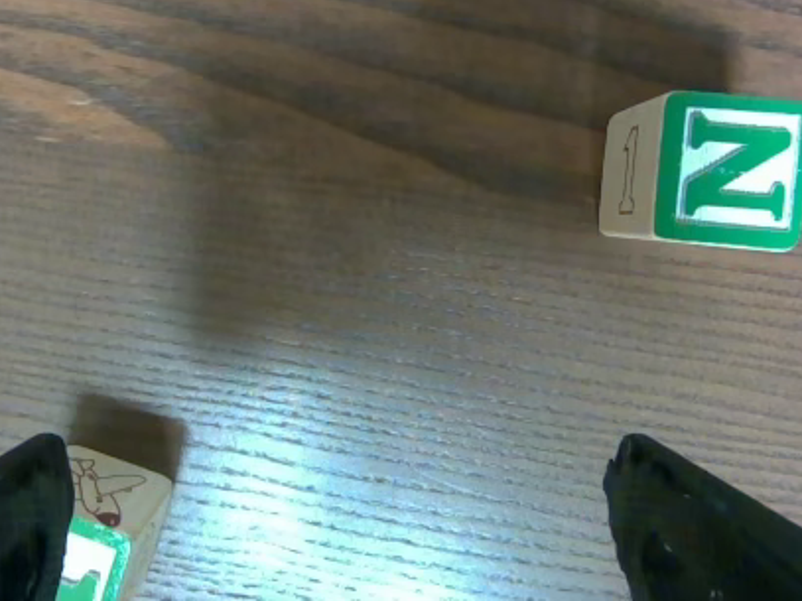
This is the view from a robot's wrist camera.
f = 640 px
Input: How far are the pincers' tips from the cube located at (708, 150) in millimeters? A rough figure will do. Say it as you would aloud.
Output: Ninety-five millimetres.
